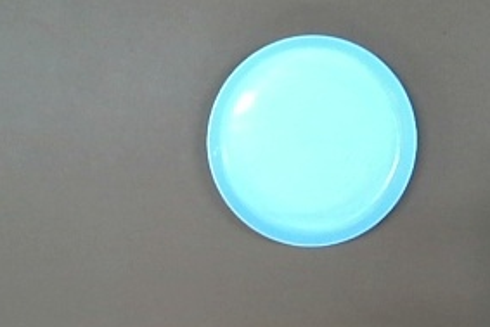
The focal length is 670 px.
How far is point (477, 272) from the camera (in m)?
0.628
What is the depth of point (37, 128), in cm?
62.3
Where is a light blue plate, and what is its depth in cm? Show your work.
Location: (312, 141)
Opposite edges: (312, 37), (312, 246)
Size in the image = 246 - 37 = 209 px
Real size ≈ 18.5 cm
Distance from the camera = focal length × real size / size in the image = 670 × 18.5 / 209 = 59.3 cm
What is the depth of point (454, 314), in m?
0.636
